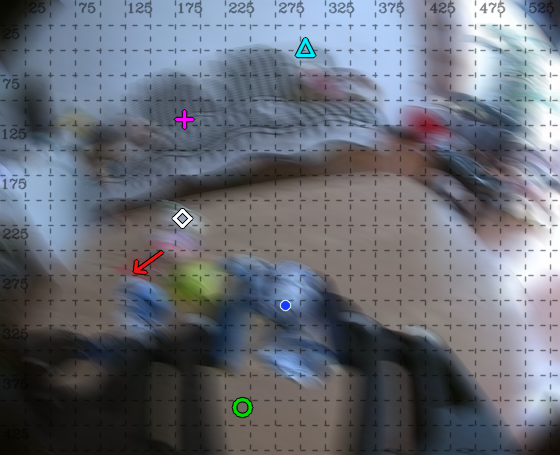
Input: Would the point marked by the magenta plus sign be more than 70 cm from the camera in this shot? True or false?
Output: True.
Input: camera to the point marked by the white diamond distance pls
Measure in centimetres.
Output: About 42 cm.
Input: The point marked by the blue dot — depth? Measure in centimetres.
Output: About 10 cm.
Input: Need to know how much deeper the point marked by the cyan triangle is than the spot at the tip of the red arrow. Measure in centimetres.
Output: About 73 cm.
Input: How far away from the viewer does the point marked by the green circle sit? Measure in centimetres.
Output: About 19 cm.
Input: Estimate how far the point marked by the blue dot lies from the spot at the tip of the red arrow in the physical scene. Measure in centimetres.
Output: About 43 cm.
